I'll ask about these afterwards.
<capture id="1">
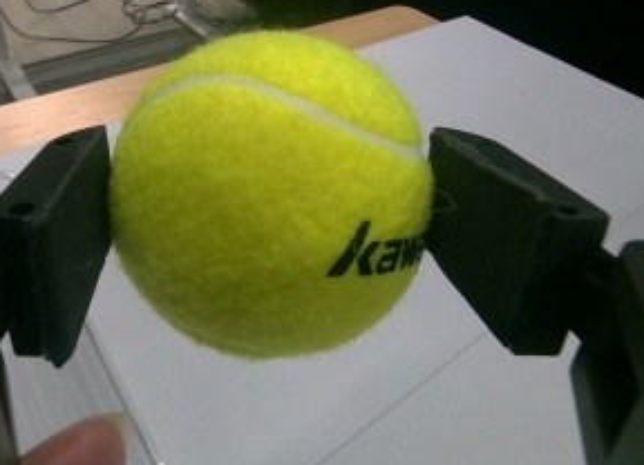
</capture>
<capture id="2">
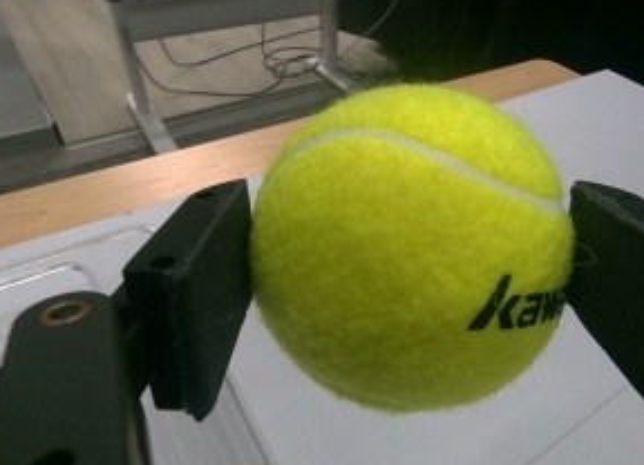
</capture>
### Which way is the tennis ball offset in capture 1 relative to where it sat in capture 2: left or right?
Left.

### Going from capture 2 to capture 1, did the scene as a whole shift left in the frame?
Yes.

